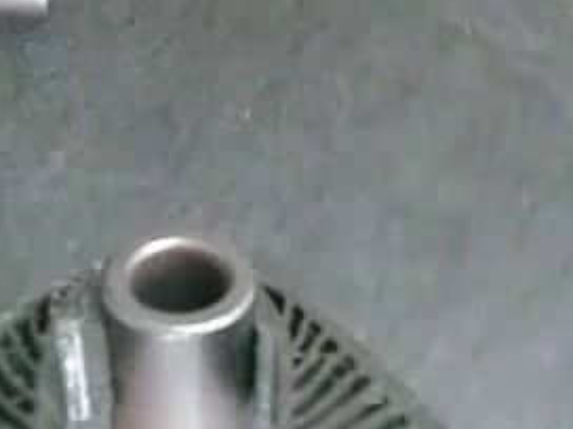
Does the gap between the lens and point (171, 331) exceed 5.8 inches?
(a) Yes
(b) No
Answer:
b
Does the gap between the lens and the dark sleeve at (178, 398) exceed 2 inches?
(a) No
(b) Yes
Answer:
b
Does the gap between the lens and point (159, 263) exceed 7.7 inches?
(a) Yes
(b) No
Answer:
b
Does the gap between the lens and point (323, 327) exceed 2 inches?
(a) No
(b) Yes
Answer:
b
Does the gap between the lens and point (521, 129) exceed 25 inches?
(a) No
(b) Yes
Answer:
a
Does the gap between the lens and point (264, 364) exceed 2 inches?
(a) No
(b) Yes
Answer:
b
